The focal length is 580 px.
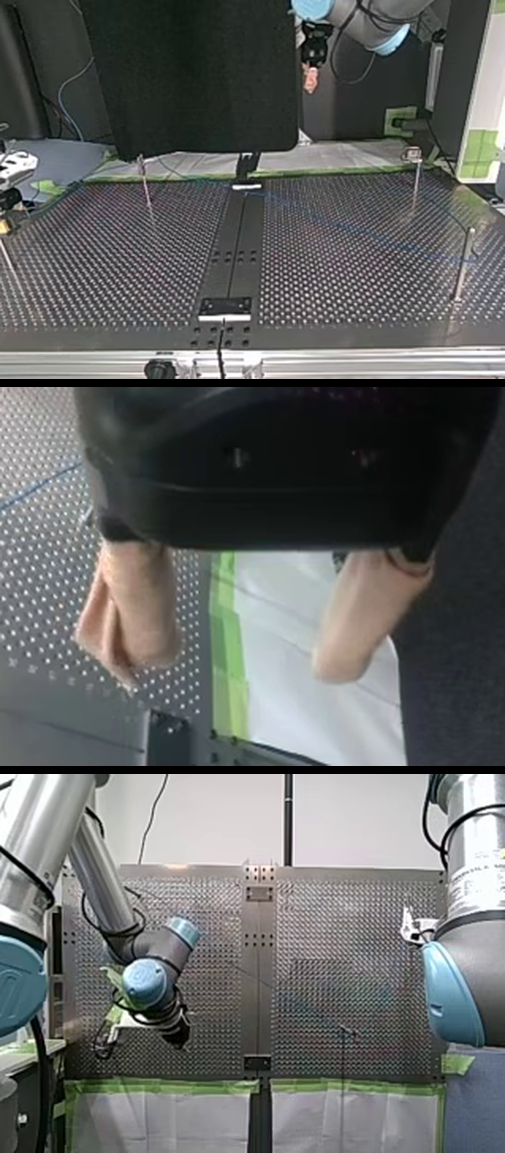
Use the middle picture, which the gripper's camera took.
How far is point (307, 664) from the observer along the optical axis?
0.820 m

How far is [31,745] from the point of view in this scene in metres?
0.486

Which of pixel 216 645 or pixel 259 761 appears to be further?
pixel 216 645

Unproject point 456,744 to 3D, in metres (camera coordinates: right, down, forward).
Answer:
(0.283, 0.234, 0.816)

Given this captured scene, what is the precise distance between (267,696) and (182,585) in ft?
0.599

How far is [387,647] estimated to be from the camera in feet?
3.364

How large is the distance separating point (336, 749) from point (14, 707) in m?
0.410

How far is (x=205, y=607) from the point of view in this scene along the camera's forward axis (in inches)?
29.97

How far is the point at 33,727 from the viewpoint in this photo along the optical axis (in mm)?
499

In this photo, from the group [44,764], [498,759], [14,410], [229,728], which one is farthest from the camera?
[14,410]

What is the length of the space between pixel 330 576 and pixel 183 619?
16.04 inches

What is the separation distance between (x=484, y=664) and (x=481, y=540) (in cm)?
22.6

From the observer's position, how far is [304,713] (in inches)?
29.18

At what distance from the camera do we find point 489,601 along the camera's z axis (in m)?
0.897

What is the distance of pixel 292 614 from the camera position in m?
0.882

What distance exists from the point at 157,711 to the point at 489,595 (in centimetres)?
56.5

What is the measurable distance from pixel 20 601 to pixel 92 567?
0.388ft

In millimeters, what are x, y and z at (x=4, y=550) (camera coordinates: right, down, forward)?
(-272, -29, 625)

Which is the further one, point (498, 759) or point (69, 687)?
point (498, 759)

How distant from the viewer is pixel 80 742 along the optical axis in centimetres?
51.7

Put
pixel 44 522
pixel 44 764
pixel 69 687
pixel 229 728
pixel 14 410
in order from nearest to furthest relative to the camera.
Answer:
pixel 44 764 < pixel 69 687 < pixel 229 728 < pixel 44 522 < pixel 14 410

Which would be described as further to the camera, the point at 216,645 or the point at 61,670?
the point at 216,645

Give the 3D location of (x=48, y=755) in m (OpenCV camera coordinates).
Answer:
(-0.177, 0.156, 0.489)
